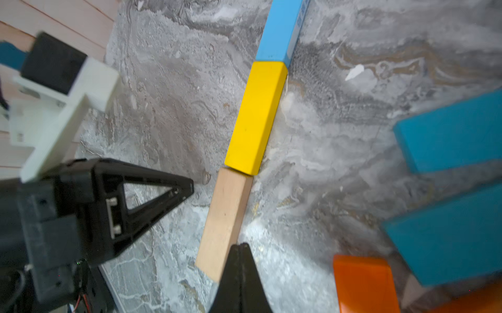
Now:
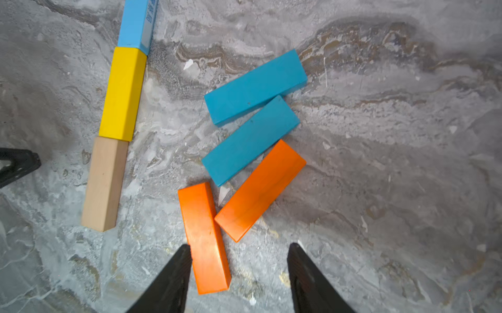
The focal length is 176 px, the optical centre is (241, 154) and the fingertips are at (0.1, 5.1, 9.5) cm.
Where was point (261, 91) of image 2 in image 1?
out of view
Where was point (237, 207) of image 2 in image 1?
out of view
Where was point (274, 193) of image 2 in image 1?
out of view
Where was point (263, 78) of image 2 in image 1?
out of view
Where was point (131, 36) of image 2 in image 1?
[274, 47]
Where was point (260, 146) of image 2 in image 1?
out of view
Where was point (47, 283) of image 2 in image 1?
[158, 296]
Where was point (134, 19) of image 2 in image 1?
[280, 27]
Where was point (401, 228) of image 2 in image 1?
out of view
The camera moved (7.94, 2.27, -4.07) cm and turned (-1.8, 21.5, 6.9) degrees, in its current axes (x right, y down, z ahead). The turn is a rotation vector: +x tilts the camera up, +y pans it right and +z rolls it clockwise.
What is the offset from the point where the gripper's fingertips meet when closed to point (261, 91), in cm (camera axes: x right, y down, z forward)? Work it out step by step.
Match in image 1: out of view, so can't triangulate
Estimated depth ~ 15.7 cm
Right of the camera ~ 1.8 cm
Down from the camera ~ -5.3 cm
From the fingertips = (right, down, depth) - fingertips = (1.8, -5.3, 15.7) - (0.1, 5.1, 9.5) = (1.7, -10.4, 6.2) cm
Is that point where the fingertips would close? no
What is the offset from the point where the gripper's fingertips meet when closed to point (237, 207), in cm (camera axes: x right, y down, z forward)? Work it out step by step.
Match in image 1: out of view, so can't triangulate
Estimated depth ~ 15.5 cm
Right of the camera ~ -0.3 cm
Down from the camera ~ 4.4 cm
From the fingertips = (right, down, depth) - fingertips = (-0.3, 4.4, 15.5) - (0.1, 5.1, 9.5) = (-0.4, -0.7, 6.0) cm
Is that point where the fingertips would close? no
